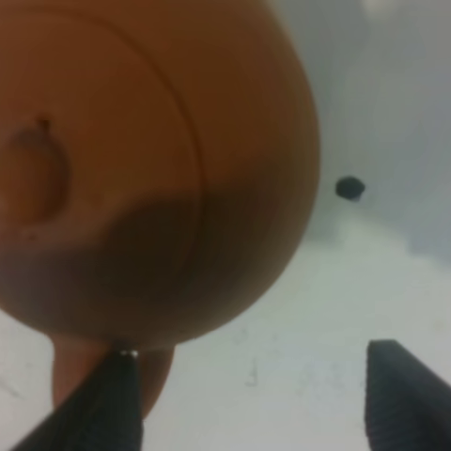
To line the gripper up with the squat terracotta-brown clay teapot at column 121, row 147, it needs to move 2.0 cm left.
